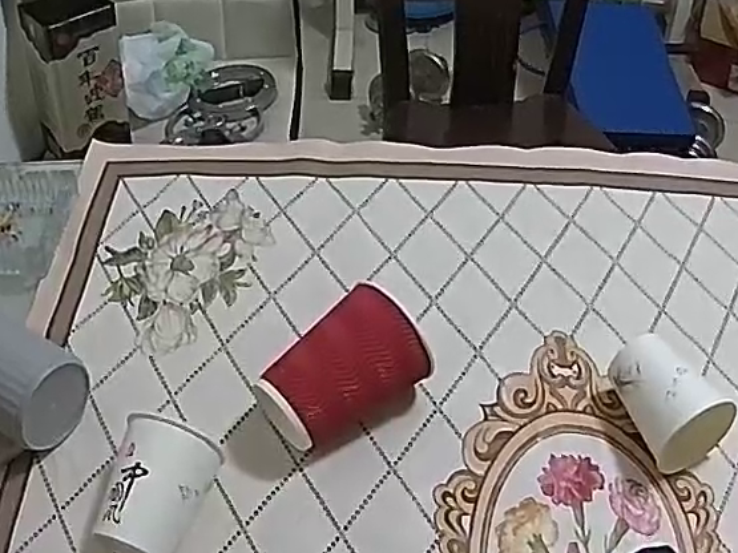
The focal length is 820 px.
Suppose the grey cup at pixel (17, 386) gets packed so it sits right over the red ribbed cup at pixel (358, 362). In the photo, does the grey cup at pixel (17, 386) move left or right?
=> right
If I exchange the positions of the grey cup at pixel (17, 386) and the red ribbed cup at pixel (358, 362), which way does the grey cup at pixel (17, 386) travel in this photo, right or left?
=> right
